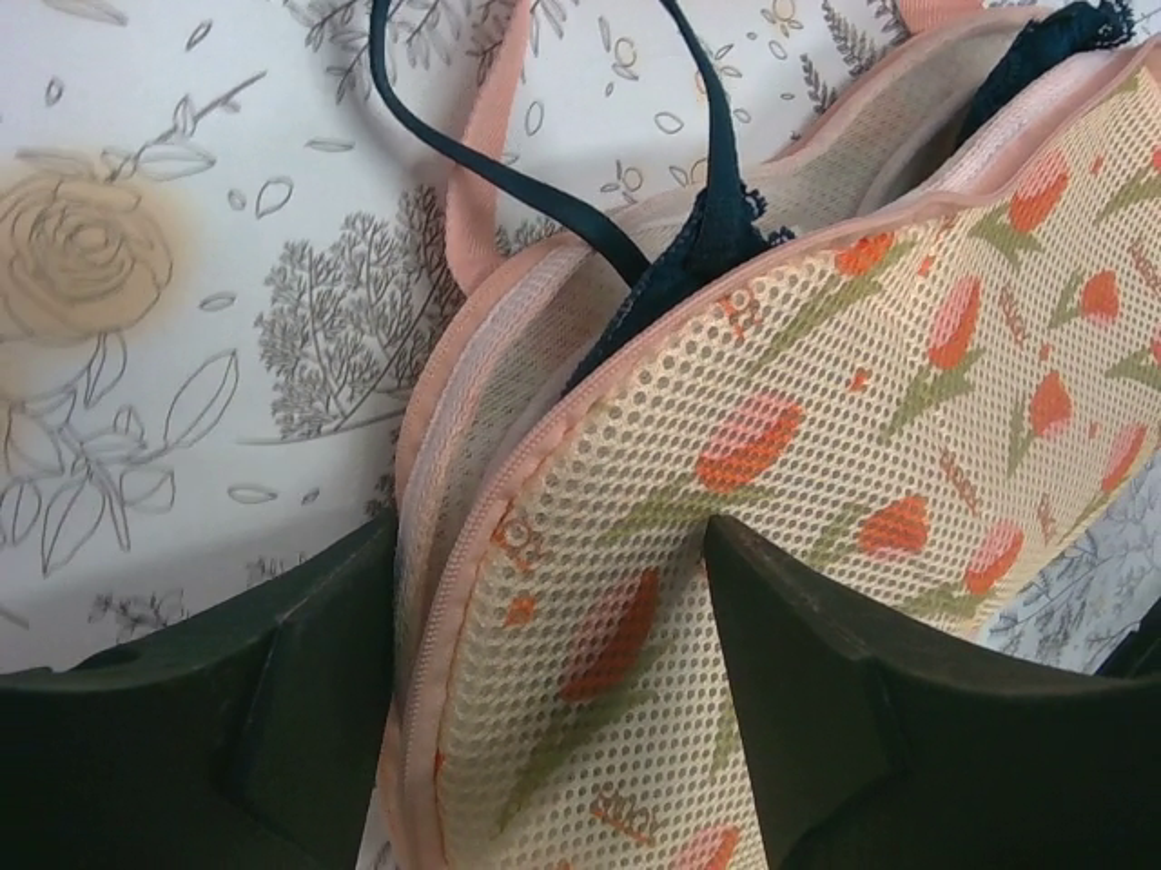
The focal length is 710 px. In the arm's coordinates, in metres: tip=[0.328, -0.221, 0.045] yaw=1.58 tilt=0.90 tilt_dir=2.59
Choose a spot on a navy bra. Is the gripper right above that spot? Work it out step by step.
Navy bra: at (699, 245)
Where the gripper would land: (559, 527)
Gap right in the image ≈ 0.017 m
Gap up in the image ≈ 0.056 m
Image right, in the arm's axes = (cos(yaw), sin(yaw)) = (cos(1.58), sin(1.58)) = (-0.009, 1.000)
Image up, in the arm's axes = (-sin(yaw), cos(yaw)) = (-1.000, -0.009)
Move = gap right · image right + gap up · image up = 0.017 · (-0.009, 1.000) + 0.056 · (-1.000, -0.009) = (-0.056, 0.016) m
Target = tip + move = (0.328, -0.221) + (-0.056, 0.016) = (0.272, -0.205) m
Length of the move = √((-0.056)² + 0.016²) = 0.058 m
Lined up (within 0.02 m)? 0.058 ≥ 0.02, so no
